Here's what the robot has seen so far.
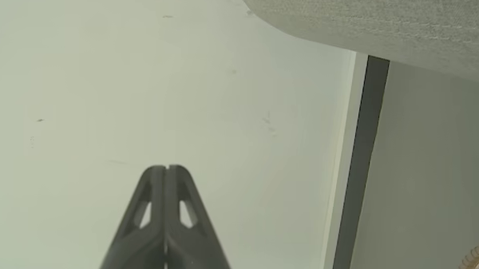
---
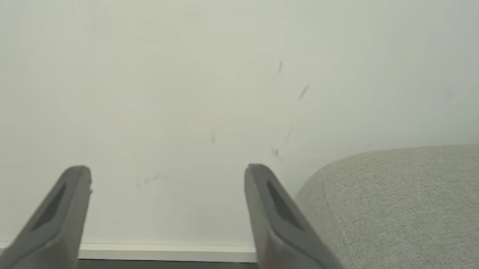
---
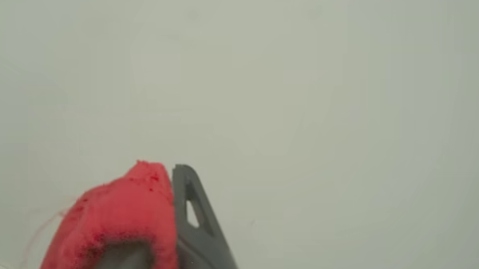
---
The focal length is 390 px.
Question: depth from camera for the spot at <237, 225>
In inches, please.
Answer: 23.9 inches, roughly.

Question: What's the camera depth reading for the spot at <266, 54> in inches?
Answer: That's 22.1 inches.

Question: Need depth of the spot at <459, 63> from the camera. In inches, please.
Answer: That's 21.1 inches.

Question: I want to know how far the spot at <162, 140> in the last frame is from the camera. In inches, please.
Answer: The spot at <162, 140> in the last frame sits about 23.6 inches away.

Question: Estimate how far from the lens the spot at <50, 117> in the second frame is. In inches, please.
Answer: Close to 20.6 inches.

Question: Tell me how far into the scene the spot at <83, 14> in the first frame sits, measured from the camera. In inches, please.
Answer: Approximately 21.3 inches.

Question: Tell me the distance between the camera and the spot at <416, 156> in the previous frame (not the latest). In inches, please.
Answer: About 15.5 inches.

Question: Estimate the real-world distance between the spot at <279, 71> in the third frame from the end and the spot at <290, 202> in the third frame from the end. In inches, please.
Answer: Around 10.0 inches, point to point.

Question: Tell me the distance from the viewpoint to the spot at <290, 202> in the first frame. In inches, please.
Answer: 29.6 inches.

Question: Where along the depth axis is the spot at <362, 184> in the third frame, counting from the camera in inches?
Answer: About 22.7 inches from the camera.

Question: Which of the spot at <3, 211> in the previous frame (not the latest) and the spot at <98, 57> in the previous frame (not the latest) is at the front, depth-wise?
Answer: The spot at <98, 57> in the previous frame (not the latest) is closer to the camera.

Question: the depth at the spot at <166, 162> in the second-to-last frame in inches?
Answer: It's roughly 22.0 inches from the lens.

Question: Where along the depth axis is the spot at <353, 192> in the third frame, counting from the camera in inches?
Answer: I'd estimate 22.8 inches.

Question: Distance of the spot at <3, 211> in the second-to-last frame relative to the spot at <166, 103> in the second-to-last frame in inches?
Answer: approx 13.7 inches

